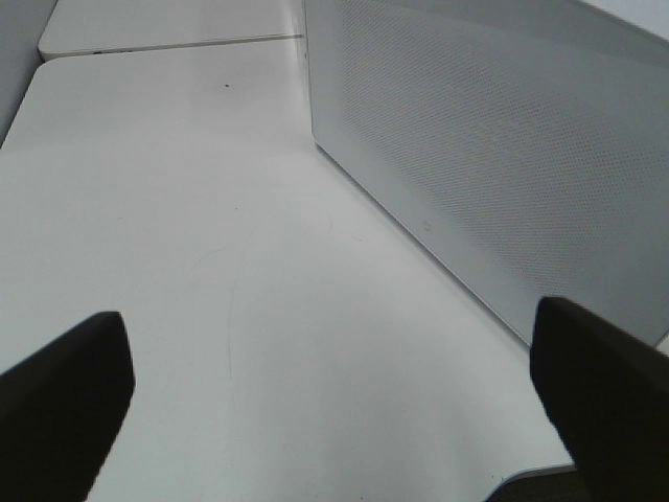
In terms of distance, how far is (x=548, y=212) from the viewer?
0.999 feet

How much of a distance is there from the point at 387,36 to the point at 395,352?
232mm

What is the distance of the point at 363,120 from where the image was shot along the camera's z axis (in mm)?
442

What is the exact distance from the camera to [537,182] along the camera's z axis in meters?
0.301

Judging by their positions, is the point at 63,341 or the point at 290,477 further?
the point at 290,477

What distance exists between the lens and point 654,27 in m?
0.209

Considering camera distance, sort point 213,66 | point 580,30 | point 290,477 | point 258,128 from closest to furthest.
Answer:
point 580,30, point 290,477, point 258,128, point 213,66

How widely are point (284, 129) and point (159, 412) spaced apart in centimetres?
32.6

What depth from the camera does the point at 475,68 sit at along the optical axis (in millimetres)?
303

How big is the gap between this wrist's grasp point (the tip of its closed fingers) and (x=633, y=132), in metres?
0.193

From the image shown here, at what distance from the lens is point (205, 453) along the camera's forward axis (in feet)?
1.152

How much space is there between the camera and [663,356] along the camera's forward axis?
9.1 centimetres

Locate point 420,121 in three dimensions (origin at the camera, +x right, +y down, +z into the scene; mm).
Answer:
(63, -76, 372)

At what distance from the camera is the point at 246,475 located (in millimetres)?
341

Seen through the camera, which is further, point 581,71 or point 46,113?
point 46,113

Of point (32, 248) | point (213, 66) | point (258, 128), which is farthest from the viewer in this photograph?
point (213, 66)

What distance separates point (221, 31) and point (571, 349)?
711mm

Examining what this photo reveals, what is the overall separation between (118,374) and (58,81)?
25.50 inches

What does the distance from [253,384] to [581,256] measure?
0.239 meters

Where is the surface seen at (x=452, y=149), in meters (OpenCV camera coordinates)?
(0.082, -0.054, 0.355)

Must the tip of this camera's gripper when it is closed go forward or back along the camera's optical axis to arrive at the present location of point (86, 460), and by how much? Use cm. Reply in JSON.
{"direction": "back", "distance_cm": 1.9}

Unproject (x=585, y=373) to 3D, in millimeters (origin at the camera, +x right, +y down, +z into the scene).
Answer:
(49, 28, 100)

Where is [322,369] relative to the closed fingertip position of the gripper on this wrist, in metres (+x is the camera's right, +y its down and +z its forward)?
(-0.007, 0.075, 0.268)

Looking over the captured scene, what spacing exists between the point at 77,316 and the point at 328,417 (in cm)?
22.3

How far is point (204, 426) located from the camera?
0.363 metres

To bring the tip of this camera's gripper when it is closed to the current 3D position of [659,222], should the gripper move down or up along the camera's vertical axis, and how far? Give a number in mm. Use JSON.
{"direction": "up", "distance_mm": 35}

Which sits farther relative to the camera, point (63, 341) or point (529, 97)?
point (529, 97)
